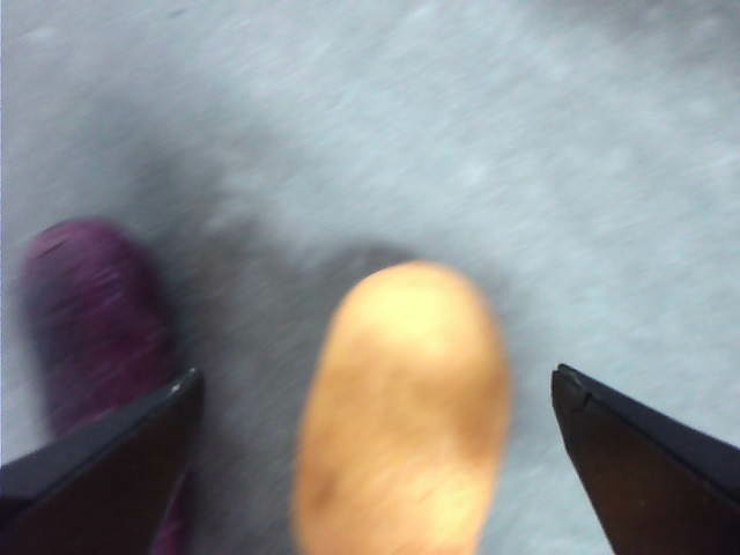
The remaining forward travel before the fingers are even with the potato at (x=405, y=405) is 0.005 m.
